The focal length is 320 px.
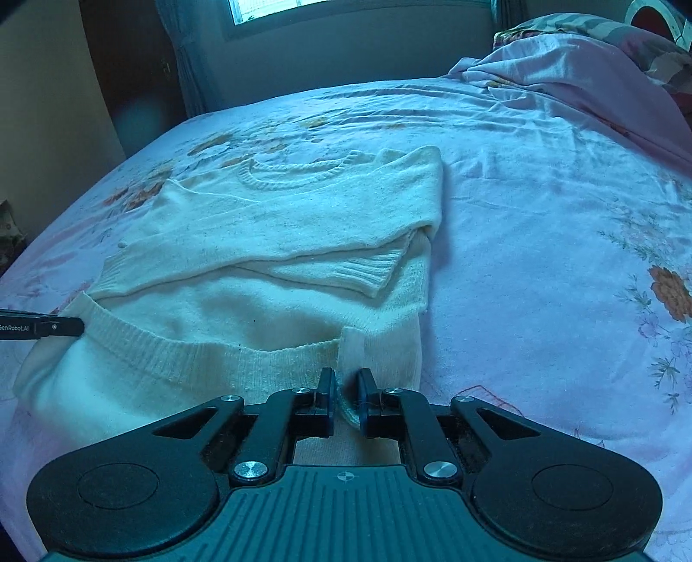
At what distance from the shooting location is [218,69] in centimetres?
155.2

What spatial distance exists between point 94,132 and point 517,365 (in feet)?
9.870

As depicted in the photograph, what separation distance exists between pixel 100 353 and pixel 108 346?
0.42 inches

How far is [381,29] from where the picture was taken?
1301 mm

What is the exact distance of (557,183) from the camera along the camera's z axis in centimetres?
29.1

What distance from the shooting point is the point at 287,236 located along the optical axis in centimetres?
27.5

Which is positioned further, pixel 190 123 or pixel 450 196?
pixel 190 123

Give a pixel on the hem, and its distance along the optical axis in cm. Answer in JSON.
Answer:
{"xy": [194, 350], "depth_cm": 17.1}

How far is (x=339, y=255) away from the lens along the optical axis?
0.247 m

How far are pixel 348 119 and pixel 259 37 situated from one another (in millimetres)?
1566

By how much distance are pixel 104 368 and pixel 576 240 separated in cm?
38.7

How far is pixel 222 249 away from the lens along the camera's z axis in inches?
10.78

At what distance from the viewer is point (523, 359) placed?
160mm

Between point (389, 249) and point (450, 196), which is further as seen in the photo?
point (450, 196)

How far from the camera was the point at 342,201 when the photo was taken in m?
0.304

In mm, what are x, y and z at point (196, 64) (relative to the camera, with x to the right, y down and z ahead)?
(-933, -1465, 1462)

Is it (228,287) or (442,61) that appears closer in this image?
(228,287)

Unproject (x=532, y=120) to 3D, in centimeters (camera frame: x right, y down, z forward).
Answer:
(33.5, -31.9, 44.4)

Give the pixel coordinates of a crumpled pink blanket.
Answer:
[583, 82]

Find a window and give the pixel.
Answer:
(261, 6)
